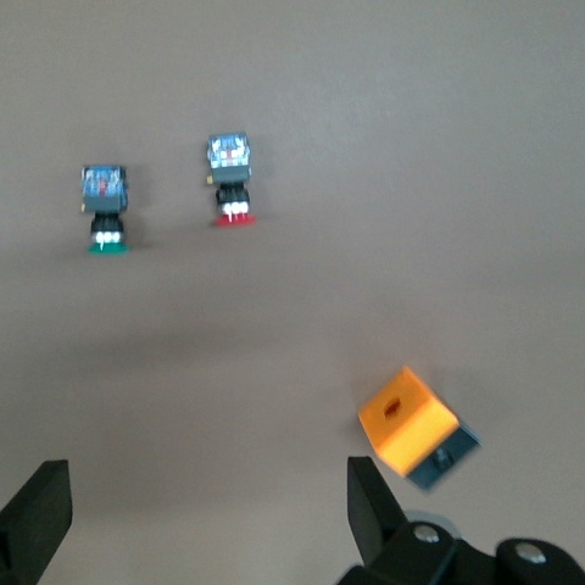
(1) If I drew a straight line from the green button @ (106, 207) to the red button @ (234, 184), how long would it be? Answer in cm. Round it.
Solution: 12 cm.
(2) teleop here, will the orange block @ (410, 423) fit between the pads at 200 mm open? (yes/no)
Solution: Yes.
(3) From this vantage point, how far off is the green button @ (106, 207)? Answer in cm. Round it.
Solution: 42 cm.
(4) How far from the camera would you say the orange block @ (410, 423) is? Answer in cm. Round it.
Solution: 42 cm.
